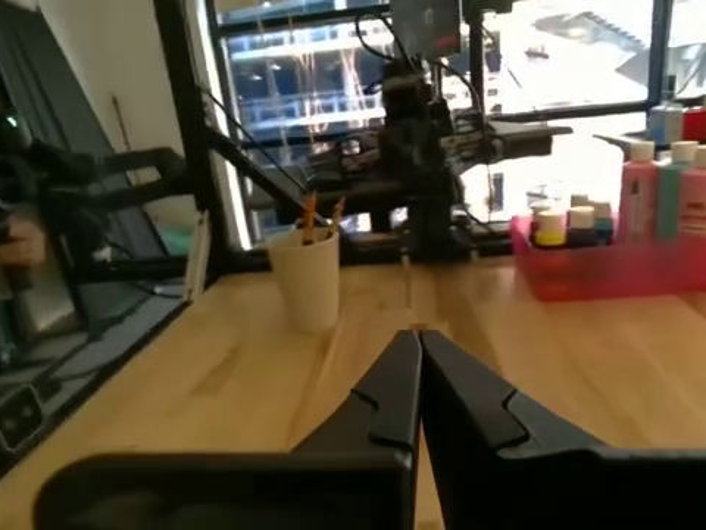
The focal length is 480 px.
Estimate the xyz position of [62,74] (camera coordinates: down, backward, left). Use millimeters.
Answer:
(-1104, -2847, 1680)

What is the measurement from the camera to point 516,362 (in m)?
0.446

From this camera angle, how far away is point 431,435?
89 millimetres

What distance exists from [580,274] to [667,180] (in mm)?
168

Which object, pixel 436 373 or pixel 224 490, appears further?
pixel 436 373

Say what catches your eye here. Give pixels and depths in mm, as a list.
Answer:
- cup [308,277]: 531 mm

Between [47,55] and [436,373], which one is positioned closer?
[436,373]

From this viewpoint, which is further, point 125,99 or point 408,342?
point 125,99

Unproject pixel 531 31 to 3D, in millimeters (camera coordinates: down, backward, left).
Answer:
(-1659, -3310, -1272)

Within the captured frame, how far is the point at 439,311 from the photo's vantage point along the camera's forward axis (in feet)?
1.891

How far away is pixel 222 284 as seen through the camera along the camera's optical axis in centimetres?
75.8

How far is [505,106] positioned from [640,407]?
3.502 meters

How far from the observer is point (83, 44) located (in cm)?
338.1

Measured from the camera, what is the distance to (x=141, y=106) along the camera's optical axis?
352.5 centimetres

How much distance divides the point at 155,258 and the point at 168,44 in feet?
1.210

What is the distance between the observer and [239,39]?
3.520 m

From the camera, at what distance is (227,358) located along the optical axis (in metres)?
0.529

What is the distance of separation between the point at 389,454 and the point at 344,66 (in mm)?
3736
